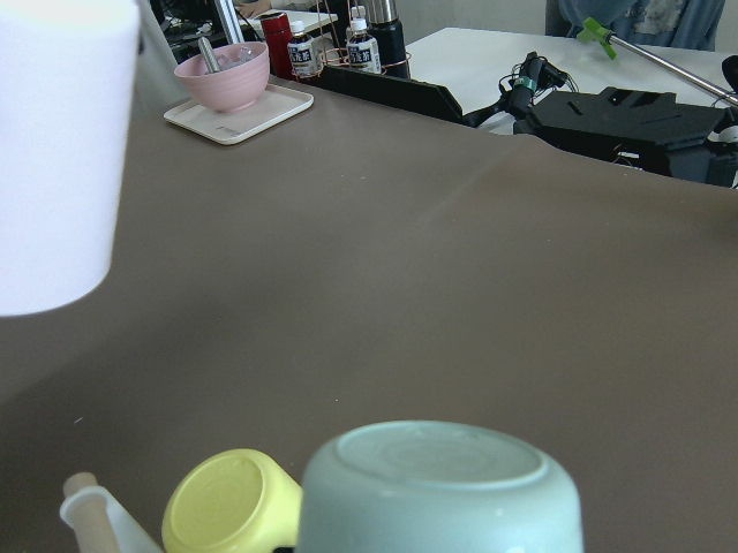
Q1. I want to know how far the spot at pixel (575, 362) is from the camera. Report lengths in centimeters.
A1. about 45.5 cm

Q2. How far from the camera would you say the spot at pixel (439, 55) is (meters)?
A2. about 1.475 m

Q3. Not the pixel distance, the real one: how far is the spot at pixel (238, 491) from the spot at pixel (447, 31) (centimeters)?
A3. about 167.8 cm

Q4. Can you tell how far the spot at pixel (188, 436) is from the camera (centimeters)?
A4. about 47.5 cm

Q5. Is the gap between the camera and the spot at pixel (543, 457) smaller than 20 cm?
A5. no

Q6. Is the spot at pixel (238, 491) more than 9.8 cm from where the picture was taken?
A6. yes

